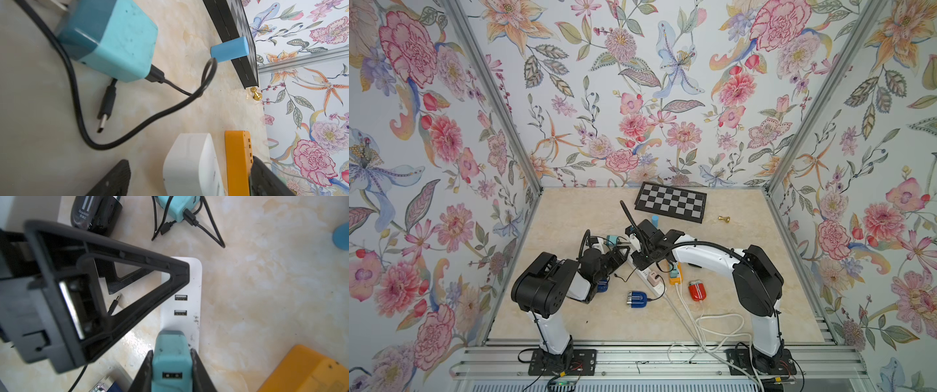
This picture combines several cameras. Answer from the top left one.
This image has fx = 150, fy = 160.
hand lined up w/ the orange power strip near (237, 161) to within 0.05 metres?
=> no
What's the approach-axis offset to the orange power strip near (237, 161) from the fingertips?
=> Around 93 millimetres forward.
